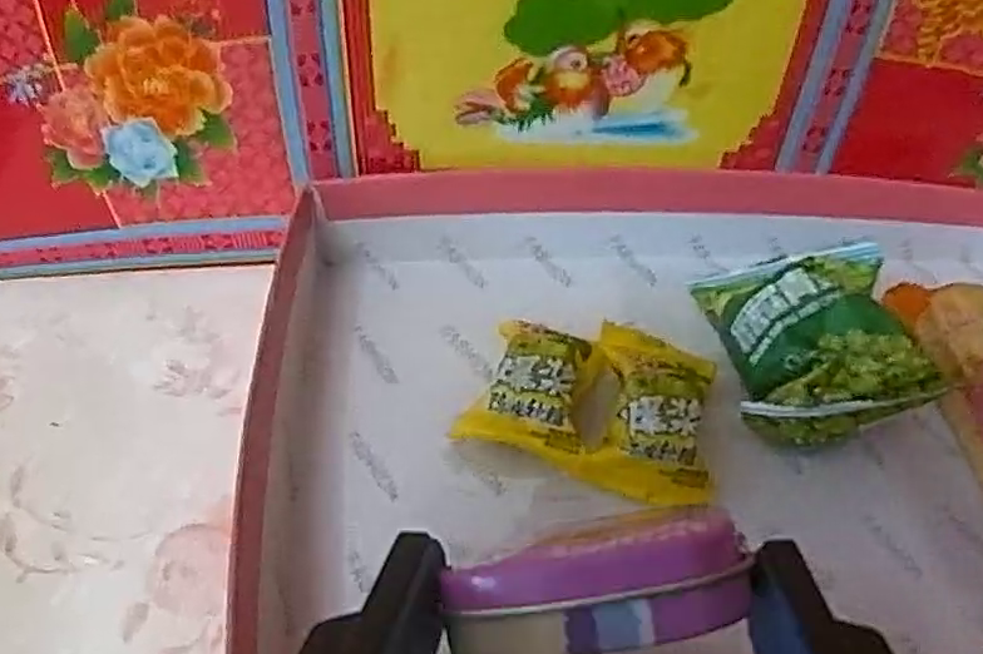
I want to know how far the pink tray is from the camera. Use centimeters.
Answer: ~15.2 centimetres.
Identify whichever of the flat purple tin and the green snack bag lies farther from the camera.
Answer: The green snack bag.
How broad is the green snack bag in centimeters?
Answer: ~4.6 centimetres.
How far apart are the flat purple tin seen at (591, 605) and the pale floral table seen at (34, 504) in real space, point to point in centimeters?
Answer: ~16.6 centimetres.
